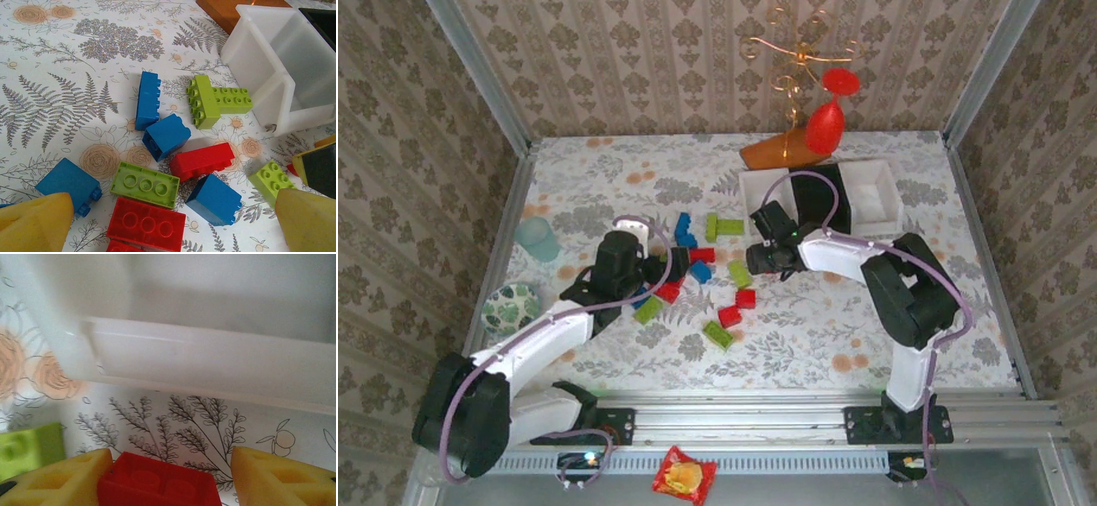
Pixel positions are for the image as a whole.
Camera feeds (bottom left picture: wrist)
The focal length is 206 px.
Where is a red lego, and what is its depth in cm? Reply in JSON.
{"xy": [157, 485], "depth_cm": 8.1}
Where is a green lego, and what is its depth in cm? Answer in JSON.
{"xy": [31, 448], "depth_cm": 9.0}
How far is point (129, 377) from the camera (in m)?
0.072
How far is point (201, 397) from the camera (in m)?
0.104
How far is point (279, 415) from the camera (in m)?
0.101
